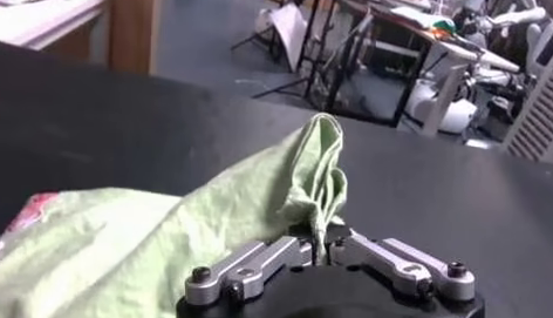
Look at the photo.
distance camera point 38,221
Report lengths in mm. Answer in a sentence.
The z-distance from the camera to point 38,221 is 292 mm.
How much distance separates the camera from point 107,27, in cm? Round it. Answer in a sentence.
Seen from the camera, point 107,27 lies at a depth of 108 cm.
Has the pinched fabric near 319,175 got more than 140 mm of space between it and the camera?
Yep.
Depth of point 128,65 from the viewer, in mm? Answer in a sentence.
Point 128,65 has a depth from the camera of 1094 mm.
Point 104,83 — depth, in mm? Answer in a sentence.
Point 104,83 is at a depth of 529 mm.
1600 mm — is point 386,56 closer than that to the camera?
Nope.
